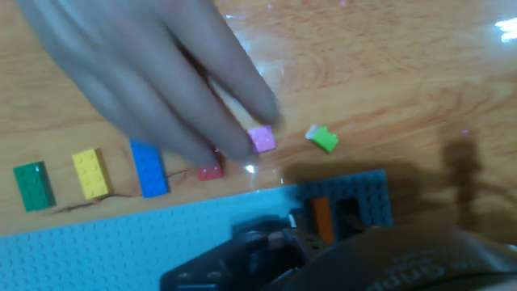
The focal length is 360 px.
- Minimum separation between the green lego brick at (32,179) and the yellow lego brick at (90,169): 23 mm
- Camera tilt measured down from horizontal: 86°
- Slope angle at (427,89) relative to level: 0°
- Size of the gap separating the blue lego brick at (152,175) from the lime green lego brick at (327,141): 103 mm
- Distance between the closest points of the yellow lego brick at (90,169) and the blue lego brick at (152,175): 20 mm
